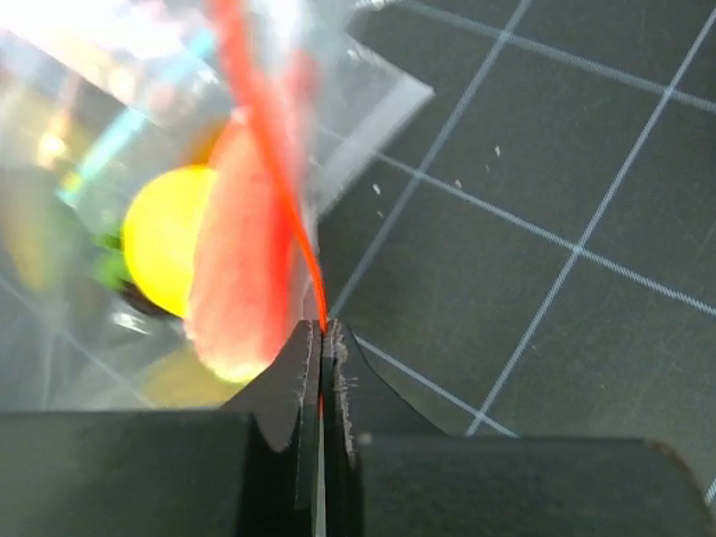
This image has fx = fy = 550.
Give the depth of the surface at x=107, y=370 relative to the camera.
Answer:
36.3 cm
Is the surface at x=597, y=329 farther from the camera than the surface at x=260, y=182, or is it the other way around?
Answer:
the surface at x=597, y=329
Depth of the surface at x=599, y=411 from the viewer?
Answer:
28.7 cm
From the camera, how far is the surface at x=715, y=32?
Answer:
32.3 cm
